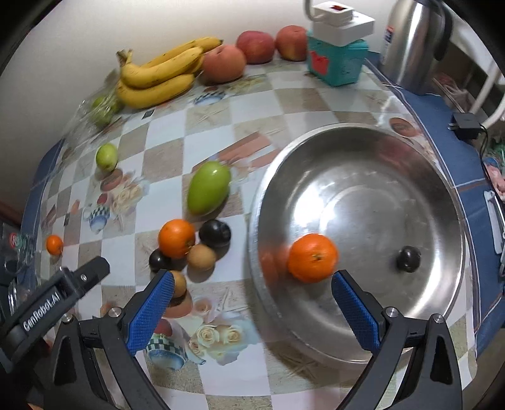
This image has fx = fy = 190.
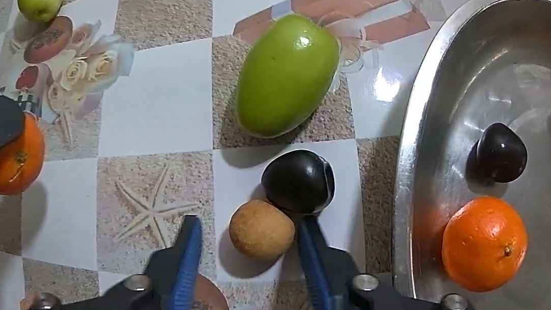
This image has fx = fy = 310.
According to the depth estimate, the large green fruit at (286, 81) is 0.115 m from the camera.
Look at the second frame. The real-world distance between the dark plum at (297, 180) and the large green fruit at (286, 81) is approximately 0.037 m.
